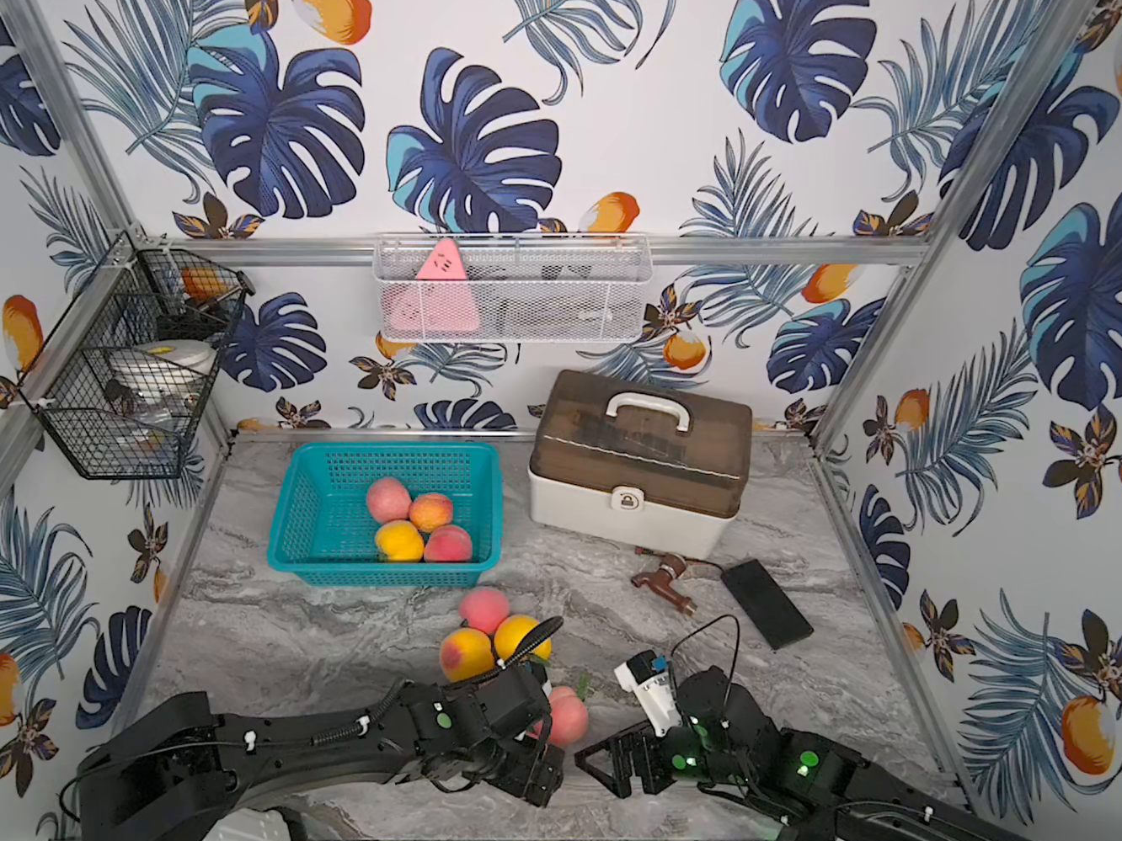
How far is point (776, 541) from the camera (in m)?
1.083
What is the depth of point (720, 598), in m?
1.019
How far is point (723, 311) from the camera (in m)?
1.058
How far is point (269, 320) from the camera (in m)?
1.072
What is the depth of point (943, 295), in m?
0.953
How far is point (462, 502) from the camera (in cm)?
112.3
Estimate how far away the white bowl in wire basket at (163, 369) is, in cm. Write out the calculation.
Actual span ≈ 12.8 cm
Edges: (111, 369), (215, 369)
Apparent span = 215 − 111 = 104 px
Focal length ≈ 630 px
Depth = focal length × actual span / apparent span = 630 × 12.8 / 104 = 77.5 cm
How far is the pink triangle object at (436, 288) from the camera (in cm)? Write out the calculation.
Actual span ≈ 12.4 cm
Edges: (436, 244), (436, 332)
Apparent span = 332 − 244 = 88 px
Depth = focal length × actual span / apparent span = 630 × 12.4 / 88 = 88.8 cm
